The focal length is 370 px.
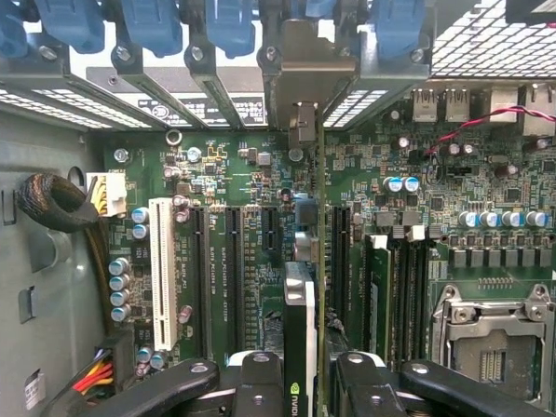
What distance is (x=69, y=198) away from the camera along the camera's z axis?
169 millimetres

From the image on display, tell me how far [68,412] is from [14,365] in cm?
3.4

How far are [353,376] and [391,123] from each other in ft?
0.497

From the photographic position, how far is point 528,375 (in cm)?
22.0

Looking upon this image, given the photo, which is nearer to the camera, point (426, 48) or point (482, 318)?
point (426, 48)

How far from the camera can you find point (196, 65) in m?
0.103

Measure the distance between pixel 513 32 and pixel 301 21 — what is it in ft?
0.245

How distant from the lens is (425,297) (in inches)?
8.48

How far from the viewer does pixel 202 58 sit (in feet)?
0.333

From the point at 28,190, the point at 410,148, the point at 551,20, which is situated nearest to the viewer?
the point at 551,20

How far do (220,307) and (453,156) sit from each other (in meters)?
0.162

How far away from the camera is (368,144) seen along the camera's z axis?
21.2 cm

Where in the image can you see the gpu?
(300, 333)

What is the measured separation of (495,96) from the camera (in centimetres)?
18.3

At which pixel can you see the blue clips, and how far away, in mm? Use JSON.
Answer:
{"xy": [228, 21], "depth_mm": 90}

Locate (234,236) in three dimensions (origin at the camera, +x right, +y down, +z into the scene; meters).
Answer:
(-0.025, 0.017, 0.214)

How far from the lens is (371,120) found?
0.687ft

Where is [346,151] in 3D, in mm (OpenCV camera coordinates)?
(40, -33, 212)

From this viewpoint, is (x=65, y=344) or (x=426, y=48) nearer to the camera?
(x=426, y=48)
